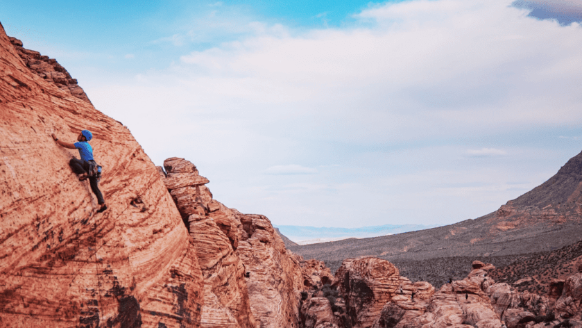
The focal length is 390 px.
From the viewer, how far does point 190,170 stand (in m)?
24.1

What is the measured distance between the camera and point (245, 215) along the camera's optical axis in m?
33.7

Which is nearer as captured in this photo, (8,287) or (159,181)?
(8,287)

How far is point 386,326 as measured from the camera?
29428mm

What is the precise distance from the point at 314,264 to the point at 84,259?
1932 inches

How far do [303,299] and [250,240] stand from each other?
14252 mm

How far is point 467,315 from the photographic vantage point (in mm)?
26766

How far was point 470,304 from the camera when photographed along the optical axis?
28276mm

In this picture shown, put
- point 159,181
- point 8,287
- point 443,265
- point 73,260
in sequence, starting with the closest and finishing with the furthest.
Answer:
1. point 8,287
2. point 73,260
3. point 159,181
4. point 443,265

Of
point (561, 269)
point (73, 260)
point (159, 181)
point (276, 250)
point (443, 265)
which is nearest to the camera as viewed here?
point (73, 260)

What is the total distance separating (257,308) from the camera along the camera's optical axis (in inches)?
990

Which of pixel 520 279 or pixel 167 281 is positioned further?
pixel 520 279

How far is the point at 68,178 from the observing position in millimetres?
11270

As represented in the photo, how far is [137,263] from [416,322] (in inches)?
873

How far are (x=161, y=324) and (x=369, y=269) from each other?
2453 centimetres

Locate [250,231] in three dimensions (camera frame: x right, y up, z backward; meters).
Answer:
(-3.48, -5.69, -32.61)

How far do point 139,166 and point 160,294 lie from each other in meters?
5.16

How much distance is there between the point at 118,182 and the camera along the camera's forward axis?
13591mm

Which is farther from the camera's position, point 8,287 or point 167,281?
point 167,281

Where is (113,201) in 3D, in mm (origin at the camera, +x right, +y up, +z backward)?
(-5902, -1263, -12813)

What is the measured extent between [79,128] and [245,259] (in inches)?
640

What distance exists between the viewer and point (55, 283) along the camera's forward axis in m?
9.78

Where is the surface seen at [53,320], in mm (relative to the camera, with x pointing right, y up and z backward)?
(-5888, -3885, -9475)
